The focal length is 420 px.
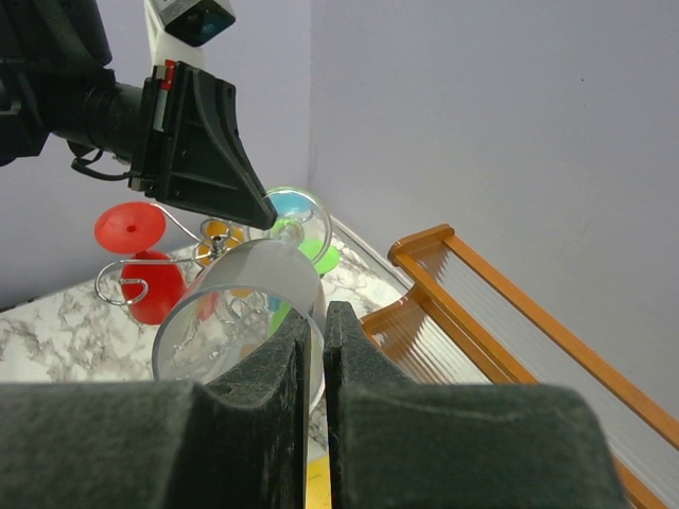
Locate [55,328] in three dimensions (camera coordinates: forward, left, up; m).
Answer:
(0.750, 0.519, -0.130)

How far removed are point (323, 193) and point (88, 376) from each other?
66.0cm

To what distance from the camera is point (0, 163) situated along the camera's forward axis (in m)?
0.319

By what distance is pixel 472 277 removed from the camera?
0.552 meters

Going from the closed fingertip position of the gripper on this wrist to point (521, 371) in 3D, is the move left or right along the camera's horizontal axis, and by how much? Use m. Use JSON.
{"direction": "right", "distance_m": 0.190}

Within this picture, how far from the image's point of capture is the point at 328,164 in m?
1.024

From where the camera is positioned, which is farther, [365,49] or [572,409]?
[365,49]

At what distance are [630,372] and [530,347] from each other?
0.225 m

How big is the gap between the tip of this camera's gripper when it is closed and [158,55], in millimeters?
242

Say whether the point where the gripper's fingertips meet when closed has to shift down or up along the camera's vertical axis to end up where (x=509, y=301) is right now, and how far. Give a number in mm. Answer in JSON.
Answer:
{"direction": "down", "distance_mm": 36}

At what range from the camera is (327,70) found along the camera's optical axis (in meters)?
0.893

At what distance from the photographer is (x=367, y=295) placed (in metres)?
0.883

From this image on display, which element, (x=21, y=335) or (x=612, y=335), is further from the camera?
(x=21, y=335)

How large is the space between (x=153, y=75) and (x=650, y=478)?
22.49 inches

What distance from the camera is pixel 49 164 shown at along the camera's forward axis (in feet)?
2.345

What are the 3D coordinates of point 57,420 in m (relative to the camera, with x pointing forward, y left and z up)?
(0.032, 0.022, -0.013)

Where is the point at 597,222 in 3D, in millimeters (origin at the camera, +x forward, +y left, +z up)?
(561, -347, 46)

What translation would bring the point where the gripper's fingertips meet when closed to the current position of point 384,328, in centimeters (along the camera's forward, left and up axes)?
(49.3, -7.3, -9.2)

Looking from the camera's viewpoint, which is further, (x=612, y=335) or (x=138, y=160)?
(x=612, y=335)

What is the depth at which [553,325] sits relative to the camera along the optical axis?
18.57 inches

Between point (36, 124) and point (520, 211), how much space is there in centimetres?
61.3

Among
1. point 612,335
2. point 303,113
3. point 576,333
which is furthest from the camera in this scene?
point 303,113

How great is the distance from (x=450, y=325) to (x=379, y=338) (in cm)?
11.0

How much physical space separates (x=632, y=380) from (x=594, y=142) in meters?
0.348

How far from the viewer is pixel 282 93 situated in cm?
92.3

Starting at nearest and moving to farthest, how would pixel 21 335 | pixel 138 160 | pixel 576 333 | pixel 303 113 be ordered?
pixel 138 160 < pixel 576 333 < pixel 21 335 < pixel 303 113

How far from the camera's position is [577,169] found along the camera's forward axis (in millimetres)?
557
